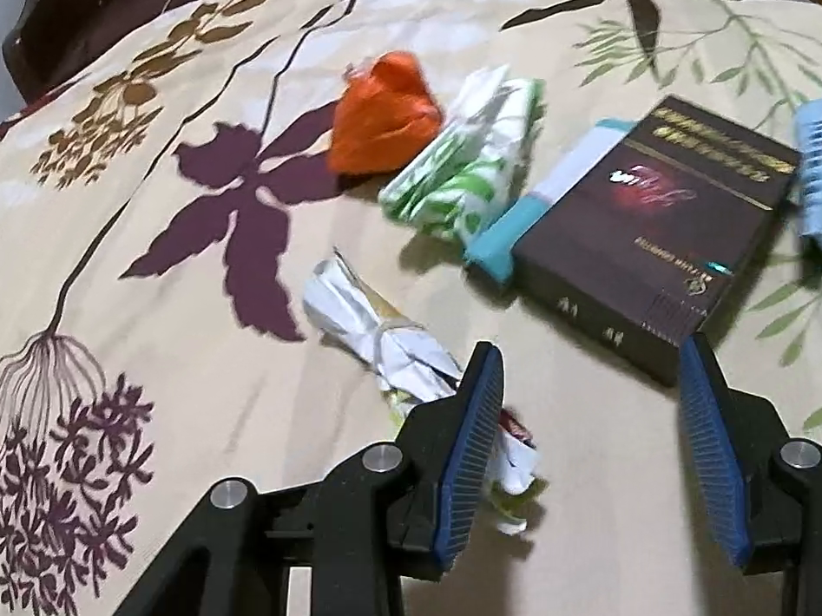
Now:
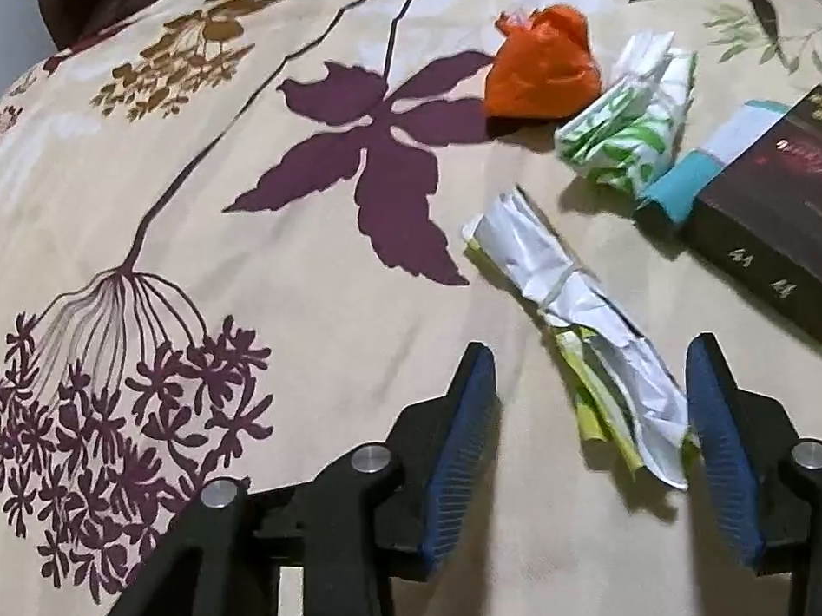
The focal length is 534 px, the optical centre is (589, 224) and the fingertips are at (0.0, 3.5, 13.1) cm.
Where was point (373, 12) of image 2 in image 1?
[262, 67]
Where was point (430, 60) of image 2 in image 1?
[300, 114]
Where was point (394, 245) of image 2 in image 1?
[248, 304]
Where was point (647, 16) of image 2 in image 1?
[518, 43]
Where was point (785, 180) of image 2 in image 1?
[615, 216]
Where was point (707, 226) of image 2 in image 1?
[535, 273]
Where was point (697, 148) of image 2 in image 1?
[531, 189]
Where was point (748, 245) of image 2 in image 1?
[571, 293]
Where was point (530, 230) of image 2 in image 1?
[349, 294]
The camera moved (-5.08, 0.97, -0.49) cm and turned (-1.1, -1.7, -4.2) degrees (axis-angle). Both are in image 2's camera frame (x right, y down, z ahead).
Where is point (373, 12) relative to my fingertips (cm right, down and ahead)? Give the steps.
Same point in image 1: (262, 67)
Lens distortion: too large to triangulate
Estimated depth ≈ 25.8 cm
Right of the camera ≈ -11.8 cm
Down from the camera ≈ -11.6 cm
From the fingertips = (right, down, depth) − fingertips = (-11.8, -11.6, 25.8) − (0.0, 3.5, 13.1) = (-11.8, -15.1, 12.7) cm
Between the fingers? no
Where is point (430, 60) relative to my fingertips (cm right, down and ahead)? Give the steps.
Same point in image 1: (300, 114)
Lens distortion: too large to triangulate
Estimated depth ≈ 22.6 cm
Right of the camera ≈ -7.2 cm
Down from the camera ≈ -7.4 cm
From the fingertips = (right, down, depth) − fingertips = (-7.2, -7.4, 22.6) − (0.0, 3.5, 13.1) = (-7.2, -10.9, 9.5) cm
Between the fingers? no
